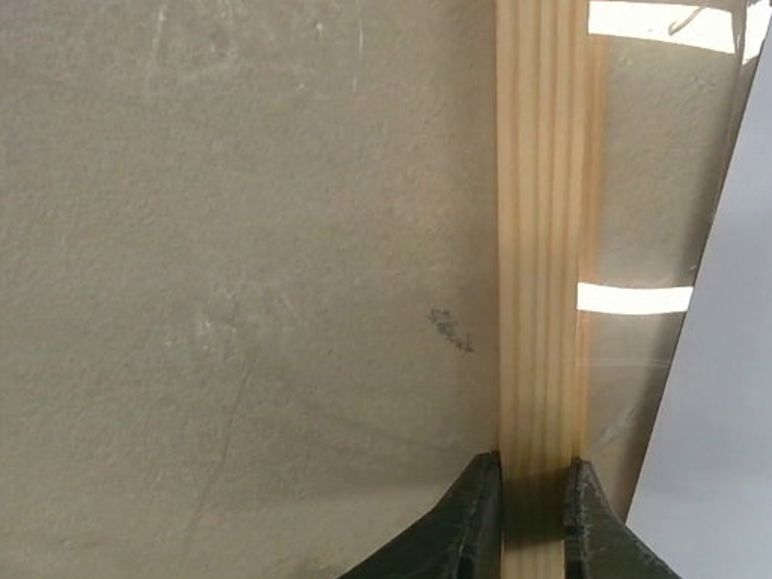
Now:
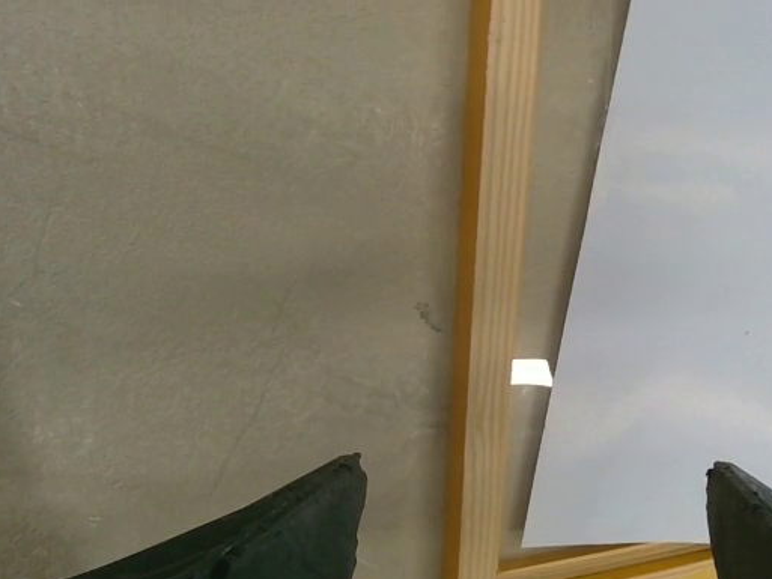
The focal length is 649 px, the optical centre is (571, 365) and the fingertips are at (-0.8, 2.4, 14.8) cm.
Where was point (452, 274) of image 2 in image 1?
[485, 266]
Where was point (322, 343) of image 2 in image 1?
[298, 371]
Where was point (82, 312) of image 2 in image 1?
out of view
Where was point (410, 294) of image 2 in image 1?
[419, 298]
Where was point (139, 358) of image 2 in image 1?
[55, 395]
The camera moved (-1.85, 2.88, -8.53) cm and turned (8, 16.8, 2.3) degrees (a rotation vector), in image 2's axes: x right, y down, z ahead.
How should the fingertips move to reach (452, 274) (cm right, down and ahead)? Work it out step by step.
Match in image 1: (485, 266)
Lens distortion: small
Without the rotation = (485, 266) rotated by (-8, -16.8, -2.3) degrees = (277, 361)
Parallax in x = 277 − 452 = -175 px
Pixels from centre = 277 − 571 = -294 px
Depth = (focal length × move right − pixels from centre × move ahead) ÷ parallax = (649 × (-1.85) − (-294) × (-8.53)) ÷ (-175) = (-1200.65 − 2507.82) ÷ (-175) = -3708.47 ÷ (-175) = 21.2 cm
Right of the camera = (x − centre x) × depth ÷ focal length = (452 − 571) × 21.2 ÷ 649 = -3.9 cm
Down from the camera = (y − centre y) × depth ÷ focal length = (274 − 365) × 21.2 ÷ 649 = -3.0 cm
From the fingertips = (right, down, depth) − fingertips = (-3.9, -3.0, 21.2) − (-0.8, 2.4, 14.8) = (-3.1, -5.4, 6.4) cm
Would the fingertips close on that exact spot? no
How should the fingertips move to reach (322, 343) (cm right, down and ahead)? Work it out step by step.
Match in image 1: (298, 371)
Lens distortion: small
Without the rotation = (298, 371) rotated by (-8, -16.8, -2.3) degrees = (30, 491)
Parallax in x = 30 − 322 = -292 px
Pixels from centre = 30 − 571 = -541 px
Depth = (focal length × move right − pixels from centre × move ahead) ÷ parallax = (649 × (-1.85) − (-541) × (-8.53)) ÷ (-292) = (-1200.65 − 4614.73) ÷ (-292) = -5815.38 ÷ (-292) = 19.9 cm
Right of the camera = (x − centre x) × depth ÷ focal length = (322 − 571) × 19.9 ÷ 649 = -7.6 cm
Down from the camera = (y − centre y) × depth ÷ focal length = (343 − 365) × 19.9 ÷ 649 = -0.7 cm
From the fingertips = (right, down, depth) − fingertips = (-7.6, -0.7, 19.9) − (-0.8, 2.4, 14.8) = (-6.8, -3.1, 5.1) cm
Would the fingertips close on that exact spot? no
